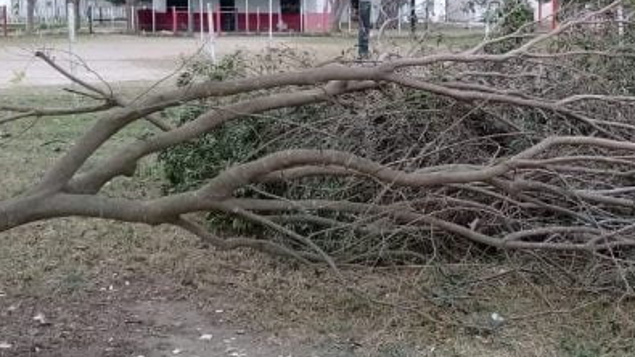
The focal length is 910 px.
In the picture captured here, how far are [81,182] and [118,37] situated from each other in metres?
37.1

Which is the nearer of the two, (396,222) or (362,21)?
(396,222)

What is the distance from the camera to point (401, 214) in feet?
14.0

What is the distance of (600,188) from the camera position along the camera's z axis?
4356 millimetres

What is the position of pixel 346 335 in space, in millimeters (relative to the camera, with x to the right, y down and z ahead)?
(140, 730, 4334)

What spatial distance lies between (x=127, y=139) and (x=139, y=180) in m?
1.66

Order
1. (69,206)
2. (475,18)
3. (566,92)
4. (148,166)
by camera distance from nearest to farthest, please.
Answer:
(69,206) → (566,92) → (475,18) → (148,166)

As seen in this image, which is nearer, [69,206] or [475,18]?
[69,206]

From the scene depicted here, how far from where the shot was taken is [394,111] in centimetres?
484

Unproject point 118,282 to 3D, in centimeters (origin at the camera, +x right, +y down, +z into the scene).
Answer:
(-108, 56, 525)

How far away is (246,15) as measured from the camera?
4173 centimetres

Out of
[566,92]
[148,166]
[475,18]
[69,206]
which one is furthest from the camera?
[148,166]

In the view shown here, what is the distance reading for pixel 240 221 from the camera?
5244mm

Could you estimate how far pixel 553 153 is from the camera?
436 centimetres

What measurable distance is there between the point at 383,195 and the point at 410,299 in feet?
1.94

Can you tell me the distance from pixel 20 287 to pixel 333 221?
1811mm

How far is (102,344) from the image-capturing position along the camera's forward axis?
424 cm

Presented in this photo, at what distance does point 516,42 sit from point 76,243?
300 cm

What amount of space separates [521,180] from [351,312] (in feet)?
3.68

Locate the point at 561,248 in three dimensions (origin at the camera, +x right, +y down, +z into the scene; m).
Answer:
(1.14, 0.33, 4.19)

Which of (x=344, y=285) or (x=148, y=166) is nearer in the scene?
(x=344, y=285)

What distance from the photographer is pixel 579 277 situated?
4.58m

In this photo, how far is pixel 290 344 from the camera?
4257 millimetres
